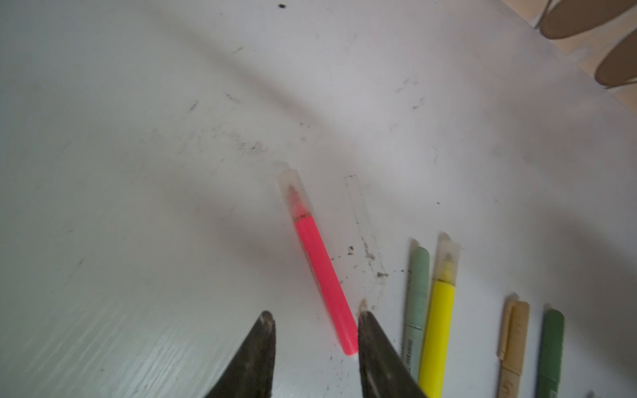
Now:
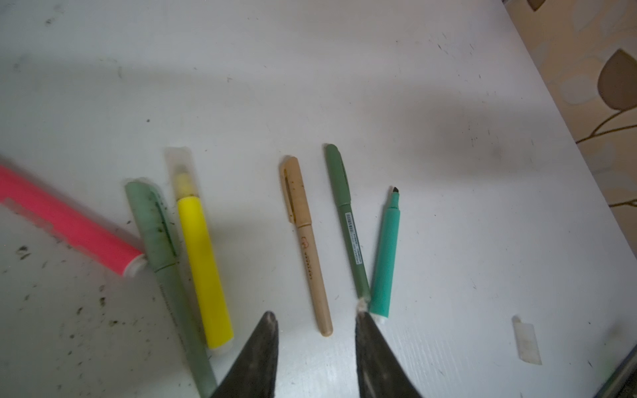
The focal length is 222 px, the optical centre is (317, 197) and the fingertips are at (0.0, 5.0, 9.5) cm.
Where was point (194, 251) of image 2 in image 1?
[438, 333]
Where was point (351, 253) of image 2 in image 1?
out of view
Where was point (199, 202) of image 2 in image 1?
[453, 293]
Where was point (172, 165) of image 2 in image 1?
[444, 249]
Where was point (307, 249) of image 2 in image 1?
[507, 396]
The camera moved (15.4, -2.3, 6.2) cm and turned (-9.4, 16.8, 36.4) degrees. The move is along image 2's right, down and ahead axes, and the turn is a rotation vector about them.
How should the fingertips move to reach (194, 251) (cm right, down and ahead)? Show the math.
Same point in image 1: (438, 333)
Lens distortion: small
Without the rotation = (438, 333) rotated by (9.4, -16.8, -36.4) degrees = (398, 214)
Shift in x = 398 − 194 = 204 px
Pixels from centre = 398 − 317 = 81 px
Depth = (focal length × move right − pixels from centre × move ahead) ÷ shift = (222 × 15.4 − 81 × 6.2) ÷ 204 = (3418.8 − 502.2) ÷ 204 = 2916.6 ÷ 204 = 14.3 cm
Right of the camera ≈ -7.9 cm
Down from the camera ≈ 3.2 cm
Offset = (right, down, depth) − fingertips = (-7.9, 3.2, 14.3) − (0.0, 5.0, 9.5) = (-7.9, -1.8, 4.8) cm
Between the fingers? no
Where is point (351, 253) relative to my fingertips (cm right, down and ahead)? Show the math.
Same point in image 1: out of view, so can't triangulate
Depth by eye ≈ 19.3 cm
Right of the camera ≈ 3.0 cm
Down from the camera ≈ 4.5 cm
Offset = (right, down, depth) − fingertips = (3.0, 4.5, 19.3) − (0.0, 5.0, 9.5) = (3.0, -0.5, 9.8) cm
Between the fingers? no
